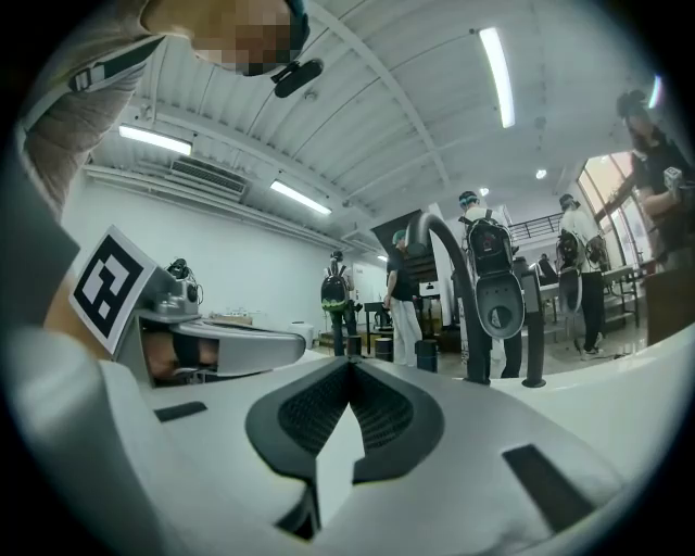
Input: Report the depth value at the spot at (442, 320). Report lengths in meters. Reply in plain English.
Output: The spot at (442, 320) is at a depth of 2.43 m.
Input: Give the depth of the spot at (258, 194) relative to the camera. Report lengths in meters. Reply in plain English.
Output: The distance from the camera to the spot at (258, 194) comes out to 2.68 m.
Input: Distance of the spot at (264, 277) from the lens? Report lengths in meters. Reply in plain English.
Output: The camera sees the spot at (264, 277) at a depth of 3.06 m.
